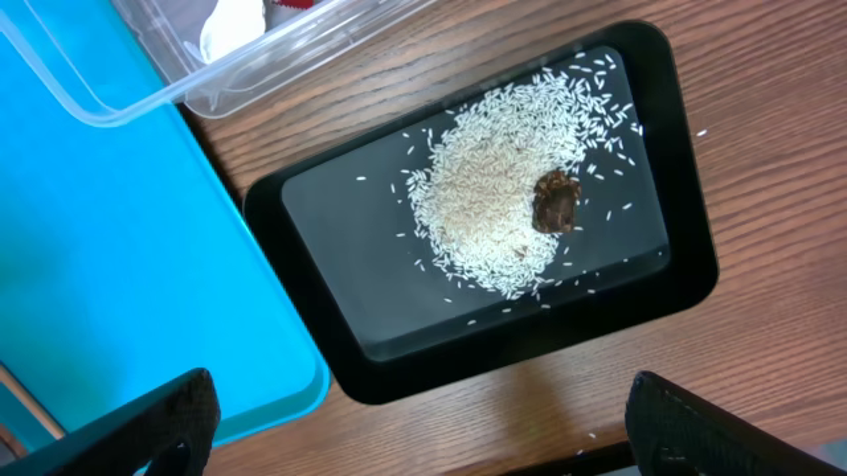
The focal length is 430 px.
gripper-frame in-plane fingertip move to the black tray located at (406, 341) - left: 0.012 m, then down: 0.152 m
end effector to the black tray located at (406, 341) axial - 0.211 m
